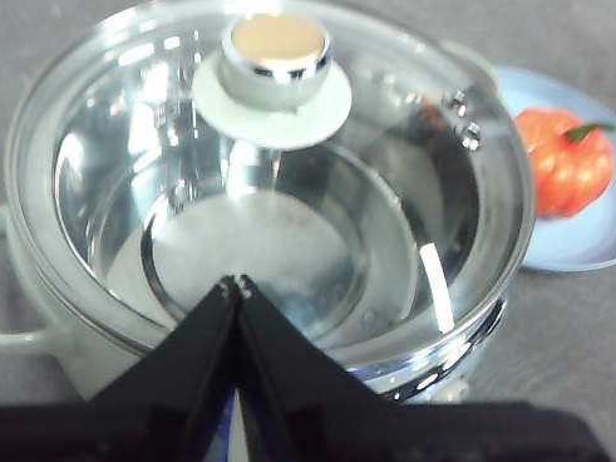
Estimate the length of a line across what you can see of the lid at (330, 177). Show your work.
True size ≈ 23.5 cm
Endpoints: (8, 153), (531, 193)
Apparent size = √((531 − 8)² + (193 − 153)²) = 525 px
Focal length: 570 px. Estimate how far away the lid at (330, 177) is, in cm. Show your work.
Depth = focal length × true size ÷ apparent size = 570 × 23.5 ÷ 525 = 25.5 cm
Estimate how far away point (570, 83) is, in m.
0.52
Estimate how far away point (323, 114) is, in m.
0.24
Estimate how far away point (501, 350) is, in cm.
35.7
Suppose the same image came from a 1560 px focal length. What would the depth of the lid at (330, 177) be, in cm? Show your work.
Depth = focal length × true size ÷ apparent size = 1560 × 23.5 ÷ 525 = 69.8 cm
